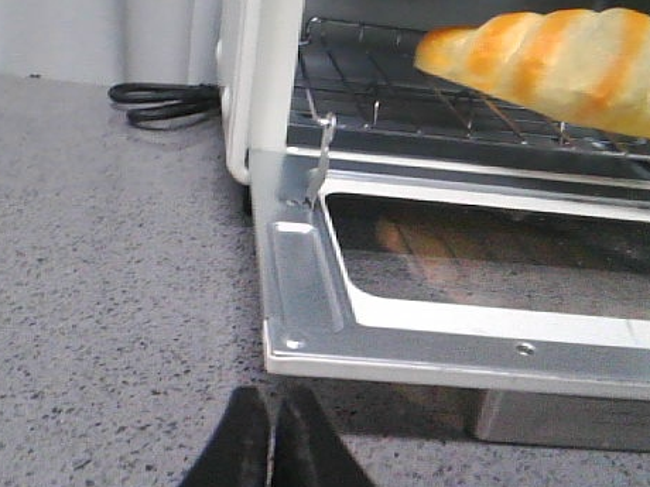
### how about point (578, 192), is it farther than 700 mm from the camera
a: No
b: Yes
a

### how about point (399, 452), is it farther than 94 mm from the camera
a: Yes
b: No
a

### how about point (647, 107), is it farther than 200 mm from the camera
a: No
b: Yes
b

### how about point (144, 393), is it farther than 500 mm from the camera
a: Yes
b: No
b

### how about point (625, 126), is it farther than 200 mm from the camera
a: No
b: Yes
b

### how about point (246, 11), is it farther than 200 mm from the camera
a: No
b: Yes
b

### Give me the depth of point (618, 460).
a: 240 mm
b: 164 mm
a

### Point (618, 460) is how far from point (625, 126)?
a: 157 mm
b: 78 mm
a

